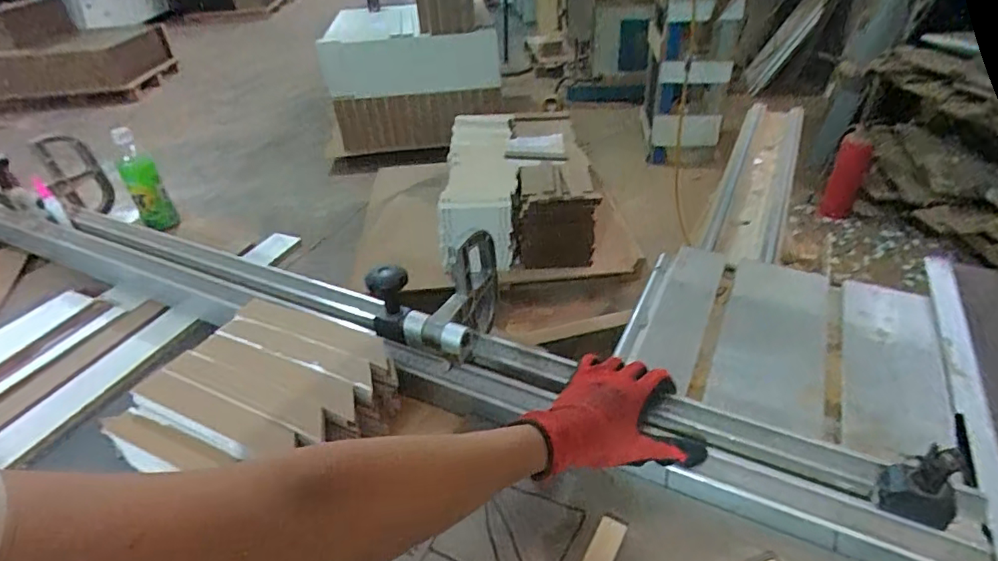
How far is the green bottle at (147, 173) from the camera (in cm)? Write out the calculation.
Edges: (117, 127), (166, 231)
Actual size ≈ 22.5 cm
Size in the image = √((166 − 117)² + (231 − 127)²) = 115 px
Focal length ≈ 530 px
Distance = focal length × actual size / size in the image = 530 × 22.5 / 115 = 103.7 cm
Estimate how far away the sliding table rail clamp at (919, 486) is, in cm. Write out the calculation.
Edges: (872, 492), (956, 514)
Actual size ≈ 7.1 cm
Size in the image = √((956 − 872)² + (514 − 492)²) = 87 px
Distance = focal length × actual size / size in the image = 530 × 7.1 / 87 = 43.3 cm
